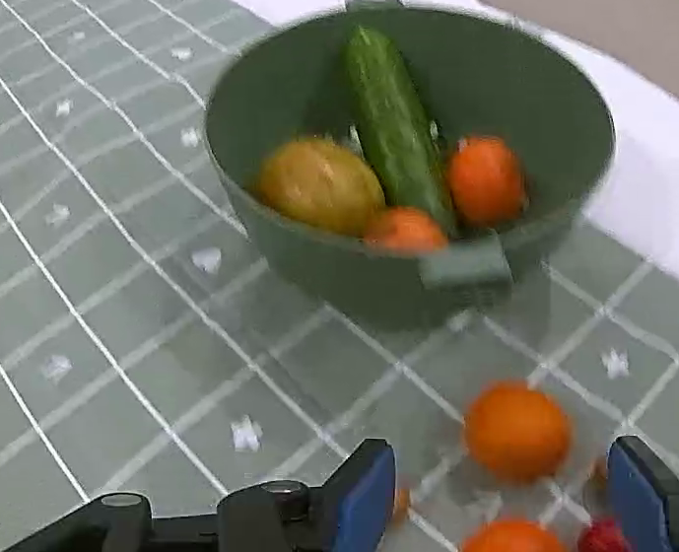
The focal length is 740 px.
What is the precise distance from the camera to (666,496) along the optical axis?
0.10 m

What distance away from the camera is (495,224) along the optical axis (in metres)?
0.38

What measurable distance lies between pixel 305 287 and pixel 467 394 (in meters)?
0.09

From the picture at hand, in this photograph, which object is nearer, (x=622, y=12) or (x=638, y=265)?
(x=638, y=265)

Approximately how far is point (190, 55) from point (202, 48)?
0.44 inches

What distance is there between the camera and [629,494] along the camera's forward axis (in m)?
0.12

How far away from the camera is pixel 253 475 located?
0.993ft

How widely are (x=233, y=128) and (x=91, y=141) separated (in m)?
0.14

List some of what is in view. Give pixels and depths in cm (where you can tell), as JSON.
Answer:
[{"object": "red fruit", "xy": [605, 551]}, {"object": "yellowish round fruit", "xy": [319, 186], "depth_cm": 33.7}, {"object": "green bowl", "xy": [339, 263], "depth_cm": 28.9}, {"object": "cucumber", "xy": [393, 130], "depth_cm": 37.1}]

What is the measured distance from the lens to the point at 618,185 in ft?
1.36

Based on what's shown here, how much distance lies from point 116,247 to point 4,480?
0.463 feet

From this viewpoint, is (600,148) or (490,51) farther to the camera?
(490,51)

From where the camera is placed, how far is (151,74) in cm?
50.0

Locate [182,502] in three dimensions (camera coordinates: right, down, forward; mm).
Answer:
(-69, 93, 295)

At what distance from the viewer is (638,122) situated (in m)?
0.45

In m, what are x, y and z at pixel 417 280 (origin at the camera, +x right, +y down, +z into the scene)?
(0.030, 0.002, 0.285)

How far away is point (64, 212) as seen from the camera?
1.346ft

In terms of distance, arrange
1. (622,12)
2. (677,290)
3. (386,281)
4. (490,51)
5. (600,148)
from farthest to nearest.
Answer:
1. (622,12)
2. (490,51)
3. (677,290)
4. (600,148)
5. (386,281)
